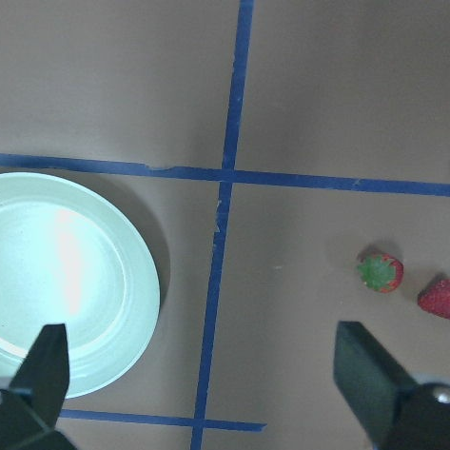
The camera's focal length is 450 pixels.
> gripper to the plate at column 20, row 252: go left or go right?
The answer is left.
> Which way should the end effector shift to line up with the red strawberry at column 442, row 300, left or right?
It's right for the red strawberry at column 442, row 300.
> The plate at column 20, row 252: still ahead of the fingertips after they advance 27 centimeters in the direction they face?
No.
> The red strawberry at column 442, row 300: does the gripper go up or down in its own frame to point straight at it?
It's down in the gripper's frame.
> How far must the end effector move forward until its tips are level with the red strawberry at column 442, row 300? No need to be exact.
Around 0.18 meters to go.
